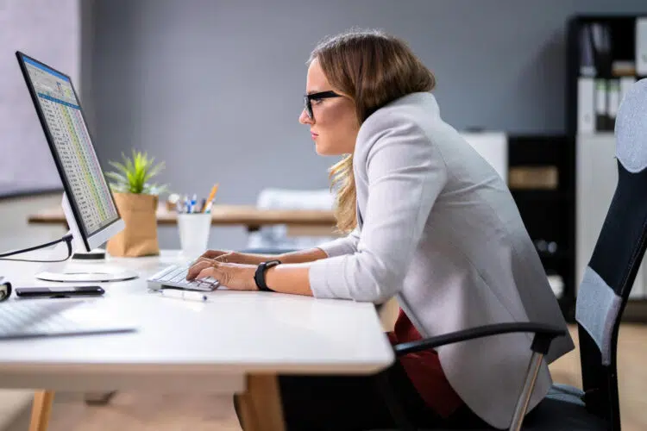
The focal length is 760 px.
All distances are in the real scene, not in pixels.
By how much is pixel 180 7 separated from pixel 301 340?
4560 mm

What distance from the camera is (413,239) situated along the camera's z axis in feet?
4.09

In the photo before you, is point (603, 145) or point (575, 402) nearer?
point (575, 402)

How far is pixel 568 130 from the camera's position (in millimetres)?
4824

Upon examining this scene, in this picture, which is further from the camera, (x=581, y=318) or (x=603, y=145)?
(x=603, y=145)

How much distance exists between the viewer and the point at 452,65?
516 cm

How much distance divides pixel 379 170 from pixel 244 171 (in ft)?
13.2

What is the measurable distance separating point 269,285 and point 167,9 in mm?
4205

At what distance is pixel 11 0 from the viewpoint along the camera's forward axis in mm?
3656

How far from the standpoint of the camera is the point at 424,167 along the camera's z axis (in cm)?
130

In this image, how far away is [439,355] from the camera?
1.32 metres

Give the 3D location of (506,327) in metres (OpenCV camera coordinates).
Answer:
(0.27, 0.17, 1.14)

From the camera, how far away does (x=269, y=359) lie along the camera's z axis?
0.90 m

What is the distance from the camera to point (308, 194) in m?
5.00

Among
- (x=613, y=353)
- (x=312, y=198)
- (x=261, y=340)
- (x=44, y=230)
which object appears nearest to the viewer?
(x=261, y=340)

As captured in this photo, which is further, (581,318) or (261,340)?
(581,318)

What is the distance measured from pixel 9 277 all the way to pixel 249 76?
3770 millimetres

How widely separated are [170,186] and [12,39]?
67.0 inches

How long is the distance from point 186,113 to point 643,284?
10.3 ft

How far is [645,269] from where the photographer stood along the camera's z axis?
464cm

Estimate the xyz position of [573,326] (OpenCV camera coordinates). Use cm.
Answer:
(148, 66, 450)

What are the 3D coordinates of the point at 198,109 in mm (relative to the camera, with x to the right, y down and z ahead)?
(-856, -726, 5227)

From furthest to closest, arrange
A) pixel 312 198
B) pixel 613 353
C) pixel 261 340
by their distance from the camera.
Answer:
pixel 312 198 → pixel 613 353 → pixel 261 340
